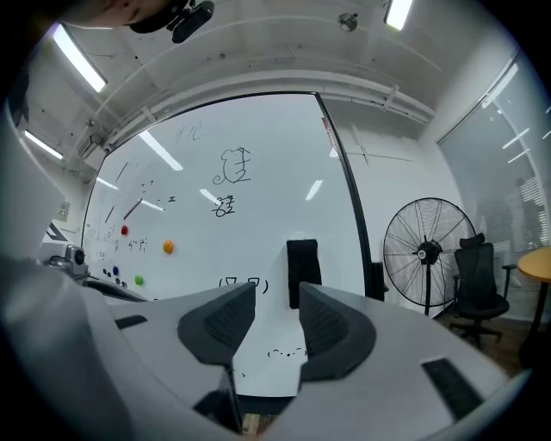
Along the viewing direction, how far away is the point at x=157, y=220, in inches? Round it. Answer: 10 inches.
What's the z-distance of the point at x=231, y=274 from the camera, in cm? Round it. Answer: 22 centimeters.
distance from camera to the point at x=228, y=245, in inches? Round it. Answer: 9 inches.
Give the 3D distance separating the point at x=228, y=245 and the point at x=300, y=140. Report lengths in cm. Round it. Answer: 30 centimeters.
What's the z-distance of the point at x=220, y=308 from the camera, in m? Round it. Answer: 0.06 meters.
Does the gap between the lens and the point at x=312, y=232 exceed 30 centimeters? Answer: No.
